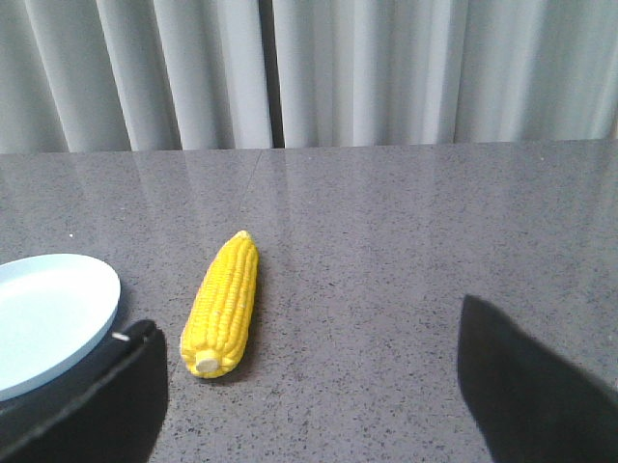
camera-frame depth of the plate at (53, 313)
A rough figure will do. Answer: 18 inches
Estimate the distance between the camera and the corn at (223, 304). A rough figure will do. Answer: 15 inches
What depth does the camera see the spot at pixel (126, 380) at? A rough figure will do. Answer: 4 inches
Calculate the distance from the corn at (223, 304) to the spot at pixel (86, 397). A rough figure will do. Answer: 12 inches
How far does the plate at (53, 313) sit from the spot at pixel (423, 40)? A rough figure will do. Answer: 23 inches
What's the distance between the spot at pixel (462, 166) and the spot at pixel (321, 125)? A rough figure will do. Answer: 10 inches
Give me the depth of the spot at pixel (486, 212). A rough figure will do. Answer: 22 inches
